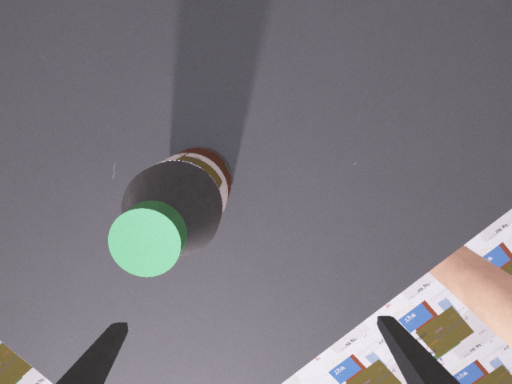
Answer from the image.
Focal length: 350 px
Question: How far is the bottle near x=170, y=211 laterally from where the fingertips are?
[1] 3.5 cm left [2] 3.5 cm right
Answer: 1

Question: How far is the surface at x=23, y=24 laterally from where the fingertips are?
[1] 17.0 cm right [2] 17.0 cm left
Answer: 2

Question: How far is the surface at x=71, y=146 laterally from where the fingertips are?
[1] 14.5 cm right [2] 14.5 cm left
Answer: 2

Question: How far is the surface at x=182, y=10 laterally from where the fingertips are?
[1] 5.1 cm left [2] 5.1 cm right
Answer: 1

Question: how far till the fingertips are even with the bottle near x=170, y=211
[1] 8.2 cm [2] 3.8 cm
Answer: 2

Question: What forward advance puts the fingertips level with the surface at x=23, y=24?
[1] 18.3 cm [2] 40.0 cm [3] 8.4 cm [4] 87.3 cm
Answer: 1

